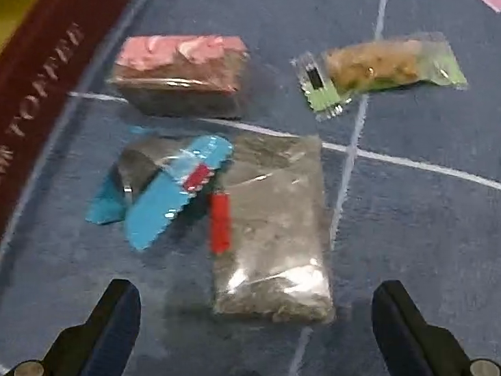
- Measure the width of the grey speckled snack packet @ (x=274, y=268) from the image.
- 3 centimetres
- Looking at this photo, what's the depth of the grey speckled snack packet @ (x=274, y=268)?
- 12 centimetres
